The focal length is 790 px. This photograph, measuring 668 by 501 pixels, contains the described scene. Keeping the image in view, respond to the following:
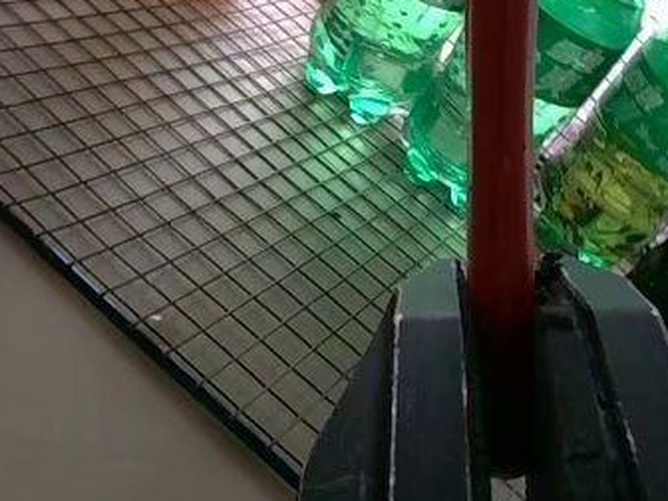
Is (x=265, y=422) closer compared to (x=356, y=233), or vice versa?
(x=265, y=422)

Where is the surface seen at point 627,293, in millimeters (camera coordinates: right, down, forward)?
(30, 4, 79)

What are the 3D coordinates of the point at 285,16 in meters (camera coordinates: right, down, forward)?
(-0.025, -0.121, 0.405)

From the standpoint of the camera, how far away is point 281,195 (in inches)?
11.78

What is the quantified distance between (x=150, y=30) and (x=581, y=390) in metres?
0.305

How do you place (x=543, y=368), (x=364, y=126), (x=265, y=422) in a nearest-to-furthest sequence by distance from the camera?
(x=543, y=368)
(x=265, y=422)
(x=364, y=126)

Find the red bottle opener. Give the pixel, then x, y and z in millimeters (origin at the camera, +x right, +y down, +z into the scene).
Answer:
(501, 34), at (17, -22, 79)

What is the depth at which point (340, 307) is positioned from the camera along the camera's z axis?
0.267m

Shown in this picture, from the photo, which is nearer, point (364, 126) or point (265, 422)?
point (265, 422)

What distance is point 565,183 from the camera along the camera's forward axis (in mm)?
340

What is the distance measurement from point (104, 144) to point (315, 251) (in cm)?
8.0

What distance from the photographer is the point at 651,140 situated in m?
0.303

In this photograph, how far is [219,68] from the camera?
0.343 meters

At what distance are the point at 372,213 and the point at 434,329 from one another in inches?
9.59

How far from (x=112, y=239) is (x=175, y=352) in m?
0.042

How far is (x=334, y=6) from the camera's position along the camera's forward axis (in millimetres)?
344

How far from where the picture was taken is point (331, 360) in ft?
0.804

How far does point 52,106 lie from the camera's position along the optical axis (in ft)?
0.882
